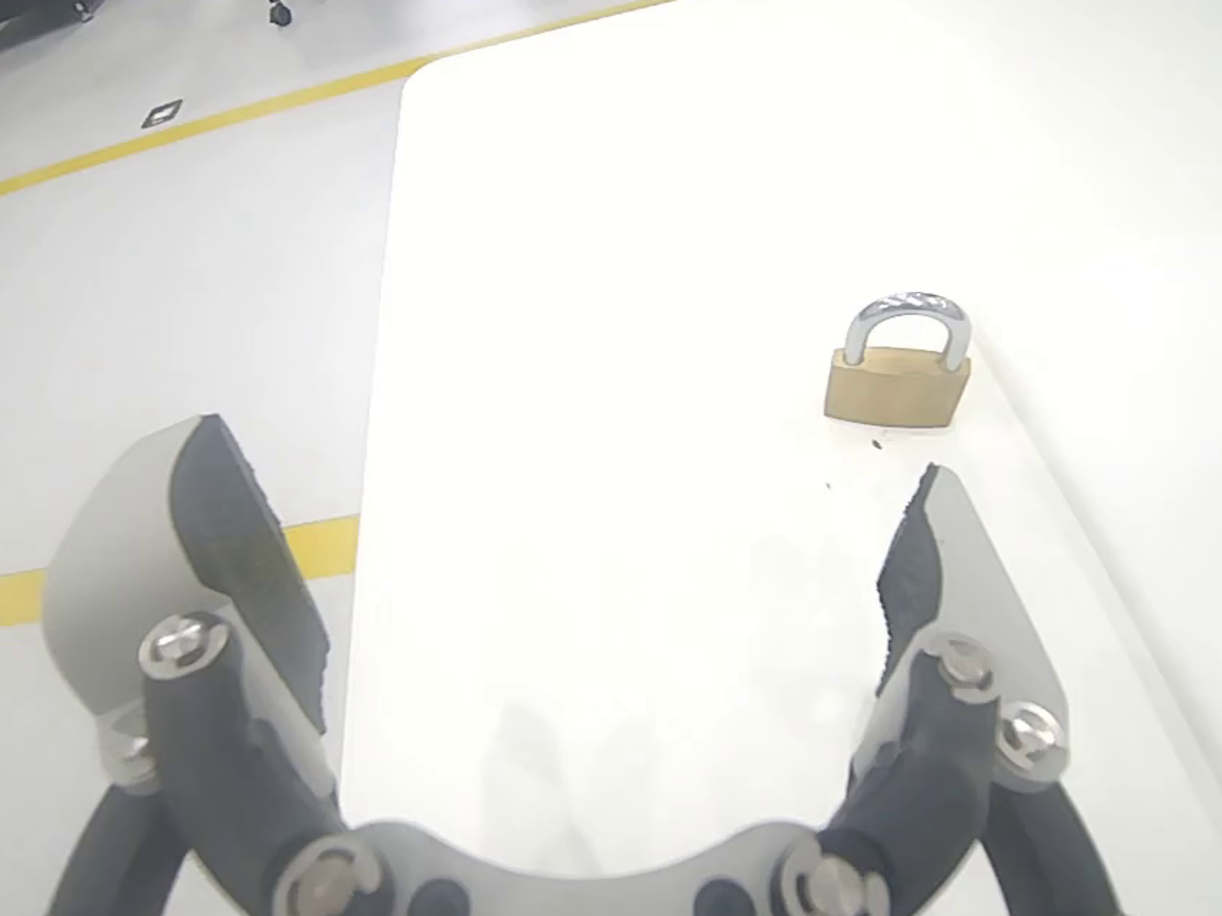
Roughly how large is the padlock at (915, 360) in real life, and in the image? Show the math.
Physical size ≈ 4.5 cm
Edge pixels: (837, 349), (971, 369)
Size in pixels = √((971 − 837)² + (369 − 349)²) = 135 px
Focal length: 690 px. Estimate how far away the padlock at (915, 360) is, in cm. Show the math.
Distance from the camera = focal length × physical size ÷ size in pixels = 690 × 4.5 ÷ 135 = 23.0 cm
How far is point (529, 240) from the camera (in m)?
0.352
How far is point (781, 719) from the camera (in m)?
0.212
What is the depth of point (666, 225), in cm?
33.8
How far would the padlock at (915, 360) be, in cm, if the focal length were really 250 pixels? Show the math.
Distance from the camera = focal length × physical size ÷ size in pixels = 250 × 4.5 ÷ 135 = 8.3 cm
